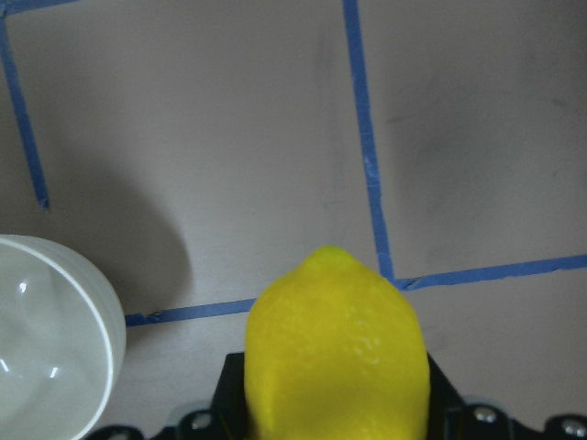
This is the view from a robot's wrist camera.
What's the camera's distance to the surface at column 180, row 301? It's roughly 32.6 cm from the lens.
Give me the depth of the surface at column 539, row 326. I'd estimate 31.6 cm.
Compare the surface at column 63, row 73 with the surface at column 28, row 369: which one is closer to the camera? Going with the surface at column 63, row 73.
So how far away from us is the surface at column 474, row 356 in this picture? The surface at column 474, row 356 sits about 32.3 cm away.
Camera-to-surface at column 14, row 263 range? The depth is 32.8 cm.
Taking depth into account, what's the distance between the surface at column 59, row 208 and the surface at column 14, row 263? ~6.0 cm
